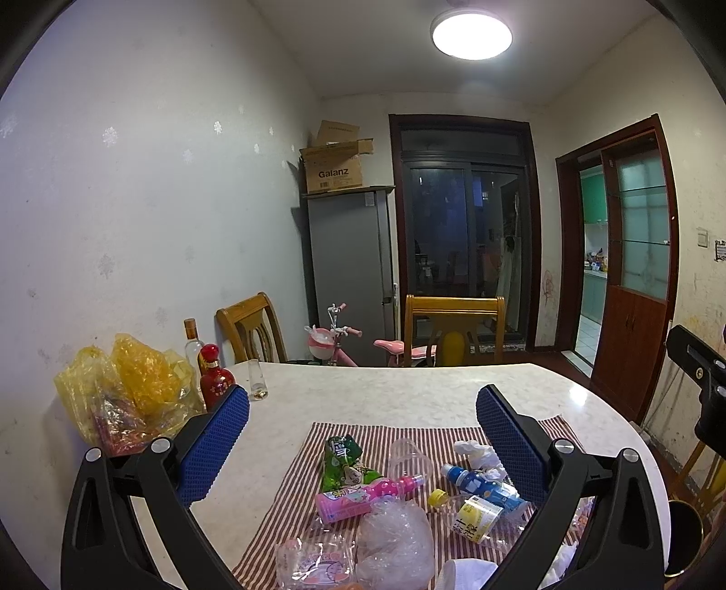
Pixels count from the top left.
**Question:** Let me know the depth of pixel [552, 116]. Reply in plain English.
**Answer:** Pixel [552, 116] is at a depth of 196.5 centimeters.

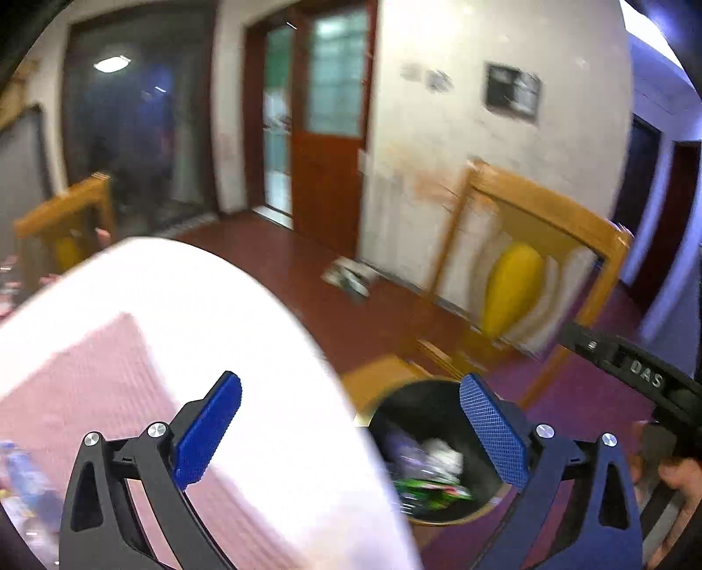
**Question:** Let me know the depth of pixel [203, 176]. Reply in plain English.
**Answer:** Pixel [203, 176] is at a depth of 230.0 centimeters.

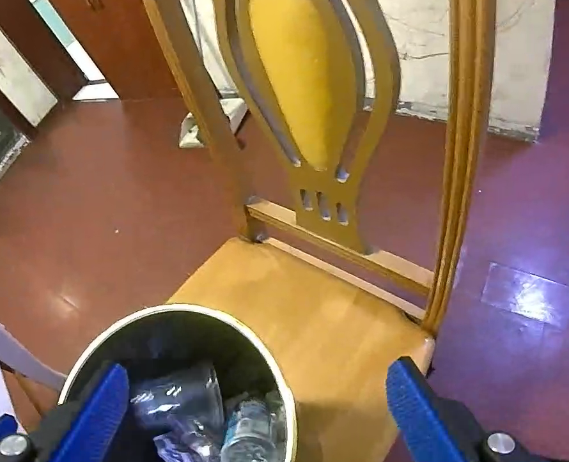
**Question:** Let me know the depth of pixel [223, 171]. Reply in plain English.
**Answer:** Pixel [223, 171] is at a depth of 61.7 centimeters.

